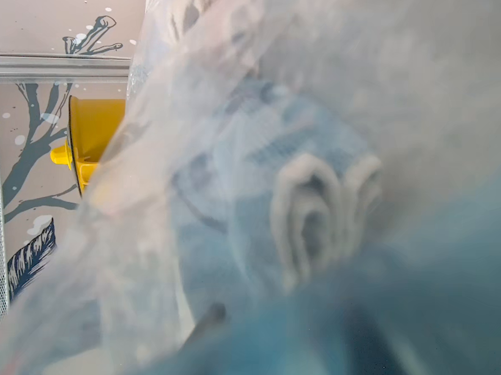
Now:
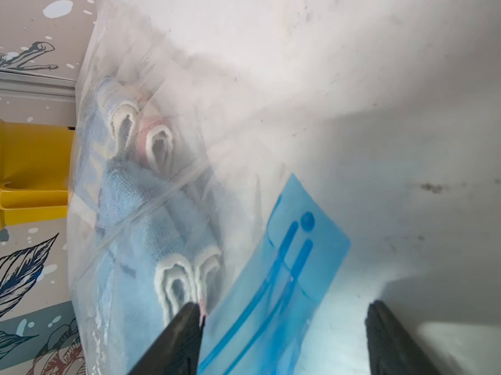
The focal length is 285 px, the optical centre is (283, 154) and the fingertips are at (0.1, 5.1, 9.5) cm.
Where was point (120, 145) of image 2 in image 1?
[187, 41]
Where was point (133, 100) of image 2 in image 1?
out of view
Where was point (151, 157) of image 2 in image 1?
[229, 39]
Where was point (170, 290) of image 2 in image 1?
[300, 238]
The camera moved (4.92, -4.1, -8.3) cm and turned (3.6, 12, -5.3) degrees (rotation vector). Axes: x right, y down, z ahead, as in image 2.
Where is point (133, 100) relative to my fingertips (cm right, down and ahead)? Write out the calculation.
In image 1: out of view, so can't triangulate
Depth ≈ 23.9 cm
Right of the camera ≈ -12.6 cm
Down from the camera ≈ -4.3 cm
From the fingertips = (right, down, depth) - fingertips = (-12.6, -4.3, 23.9) - (0.1, 5.1, 9.5) = (-12.7, -9.4, 14.4) cm
Between the fingers? no
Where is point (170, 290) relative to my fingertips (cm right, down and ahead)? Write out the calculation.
In image 1: (300, 238)
Lens distortion: small
Without the rotation = (300, 238) rotated by (-3.6, -12, 5.3) degrees = (231, 258)
Disparity in x = 231 - 170 = 61 px
Pixels from centre = 231 - 283 = -52 px
Depth = (focal length × move right - pixels from centre × move ahead) / disparity = (285 × 4.92 - (-52) × (-8.3)) / 61 = (1402.2 - 431.6) / 61 = 970.6 / 61 = 15.9 cm
Right of the camera ≈ -6.3 cm
Down from the camera ≈ 7.1 cm
From the fingertips = (right, down, depth) - fingertips = (-6.3, 7.1, 15.9) - (0.1, 5.1, 9.5) = (-6.4, 2.0, 6.4) cm
Between the fingers? no
